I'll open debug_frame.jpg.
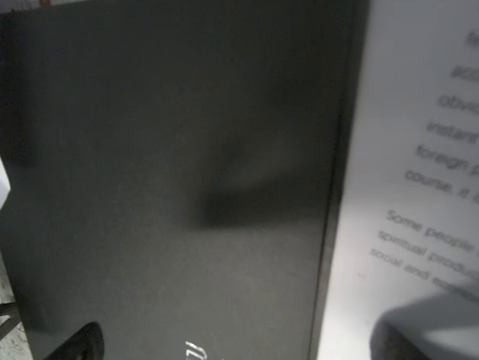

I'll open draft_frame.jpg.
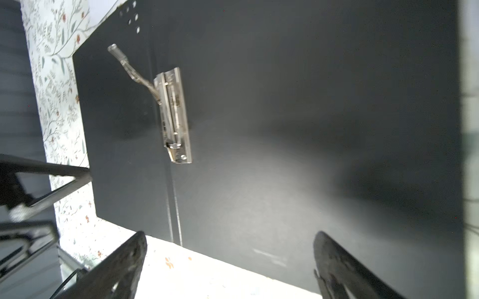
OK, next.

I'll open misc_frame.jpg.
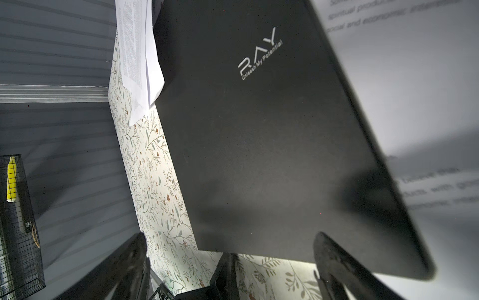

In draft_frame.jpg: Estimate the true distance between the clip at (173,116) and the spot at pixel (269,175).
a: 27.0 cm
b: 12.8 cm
b
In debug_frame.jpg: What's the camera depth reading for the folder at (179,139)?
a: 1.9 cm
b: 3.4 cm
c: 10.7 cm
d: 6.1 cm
c
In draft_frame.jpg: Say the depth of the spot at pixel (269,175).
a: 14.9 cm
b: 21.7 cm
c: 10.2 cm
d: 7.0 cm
a
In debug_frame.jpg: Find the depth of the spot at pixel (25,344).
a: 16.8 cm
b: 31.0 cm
b
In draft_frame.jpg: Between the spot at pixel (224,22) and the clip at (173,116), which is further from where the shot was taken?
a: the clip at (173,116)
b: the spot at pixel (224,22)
a
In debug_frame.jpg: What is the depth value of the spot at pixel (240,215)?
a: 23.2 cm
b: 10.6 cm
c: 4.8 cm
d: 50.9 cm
b
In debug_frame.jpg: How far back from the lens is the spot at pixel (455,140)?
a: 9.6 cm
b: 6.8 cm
b
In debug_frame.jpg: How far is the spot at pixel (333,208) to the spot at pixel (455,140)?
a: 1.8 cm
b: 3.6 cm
b
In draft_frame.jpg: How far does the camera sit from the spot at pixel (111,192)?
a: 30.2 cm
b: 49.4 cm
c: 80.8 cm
a
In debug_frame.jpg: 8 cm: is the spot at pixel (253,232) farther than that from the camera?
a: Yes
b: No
a
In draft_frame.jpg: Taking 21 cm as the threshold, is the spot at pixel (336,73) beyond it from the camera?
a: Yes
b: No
b
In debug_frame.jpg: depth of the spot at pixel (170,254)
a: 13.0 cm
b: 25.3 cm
a
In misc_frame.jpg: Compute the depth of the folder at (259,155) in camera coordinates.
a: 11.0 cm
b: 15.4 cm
b
